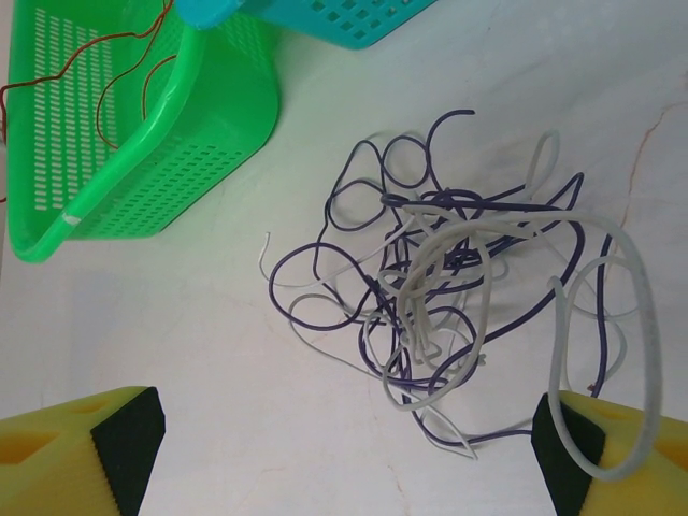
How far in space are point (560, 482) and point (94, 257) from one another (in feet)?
1.612

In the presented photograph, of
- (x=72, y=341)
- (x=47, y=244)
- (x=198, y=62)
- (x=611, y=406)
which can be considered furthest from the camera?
(x=72, y=341)

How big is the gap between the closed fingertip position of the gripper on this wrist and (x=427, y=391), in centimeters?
12.4

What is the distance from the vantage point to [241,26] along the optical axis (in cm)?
27.4

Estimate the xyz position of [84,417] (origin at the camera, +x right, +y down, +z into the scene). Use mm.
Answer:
(-46, 29, 75)

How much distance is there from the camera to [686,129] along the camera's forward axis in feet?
0.520

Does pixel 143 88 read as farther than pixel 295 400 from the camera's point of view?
Yes

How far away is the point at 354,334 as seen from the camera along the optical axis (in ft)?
0.780

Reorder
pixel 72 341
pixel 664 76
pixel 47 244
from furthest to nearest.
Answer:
1. pixel 72 341
2. pixel 47 244
3. pixel 664 76

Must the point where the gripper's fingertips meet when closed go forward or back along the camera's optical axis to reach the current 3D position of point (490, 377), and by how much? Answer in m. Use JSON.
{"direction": "forward", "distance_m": 0.096}

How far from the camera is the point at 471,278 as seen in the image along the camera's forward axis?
0.201 meters

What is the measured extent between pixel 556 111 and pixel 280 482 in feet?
0.825

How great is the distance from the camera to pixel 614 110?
174 millimetres

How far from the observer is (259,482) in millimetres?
266

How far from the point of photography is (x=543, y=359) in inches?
6.98

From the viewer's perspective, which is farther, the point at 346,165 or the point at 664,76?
the point at 346,165

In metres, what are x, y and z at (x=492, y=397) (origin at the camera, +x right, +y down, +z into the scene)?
(0.067, 0.062, 0.188)

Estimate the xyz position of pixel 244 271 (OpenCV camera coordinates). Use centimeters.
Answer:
(-7.0, 1.0, 30.3)

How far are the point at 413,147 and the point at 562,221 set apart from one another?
88 mm

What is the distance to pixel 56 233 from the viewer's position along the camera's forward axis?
27.7 cm

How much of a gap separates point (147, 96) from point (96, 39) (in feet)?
0.352

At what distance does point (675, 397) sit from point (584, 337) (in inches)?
1.35

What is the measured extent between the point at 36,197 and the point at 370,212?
0.296 m

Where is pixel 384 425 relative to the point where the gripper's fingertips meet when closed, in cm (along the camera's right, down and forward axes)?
(2.1, 5.3, 12.4)

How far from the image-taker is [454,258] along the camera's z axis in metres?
0.198

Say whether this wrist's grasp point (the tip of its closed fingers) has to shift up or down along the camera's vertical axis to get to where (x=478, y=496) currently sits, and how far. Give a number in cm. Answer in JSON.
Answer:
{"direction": "down", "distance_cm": 7.2}
